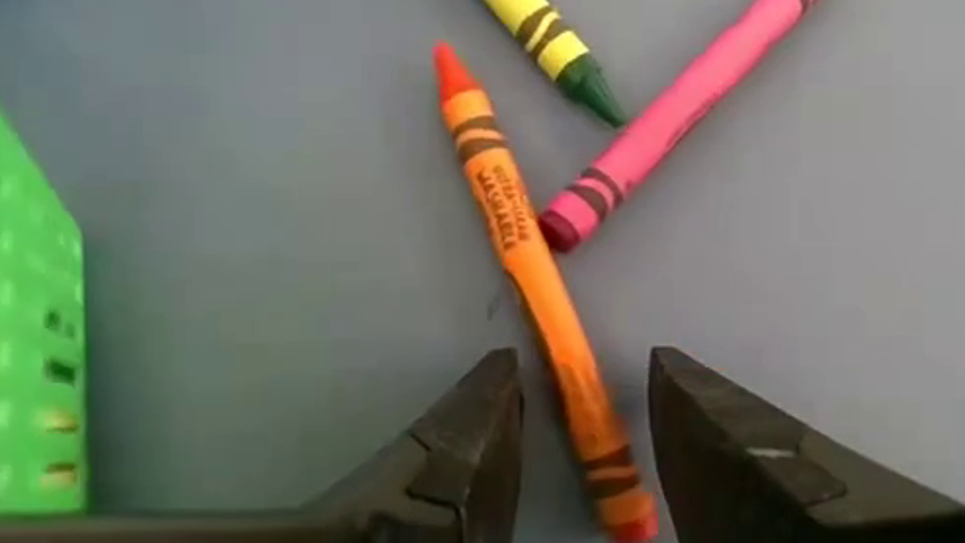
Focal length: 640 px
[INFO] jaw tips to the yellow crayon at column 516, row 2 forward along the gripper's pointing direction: 26 mm
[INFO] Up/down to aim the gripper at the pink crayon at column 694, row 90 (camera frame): up
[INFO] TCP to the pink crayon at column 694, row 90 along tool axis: 23 mm
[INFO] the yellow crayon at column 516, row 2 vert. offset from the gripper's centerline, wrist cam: 62 mm up
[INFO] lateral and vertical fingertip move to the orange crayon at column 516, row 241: 10 mm to the left / 25 mm up
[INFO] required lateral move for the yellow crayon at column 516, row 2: left
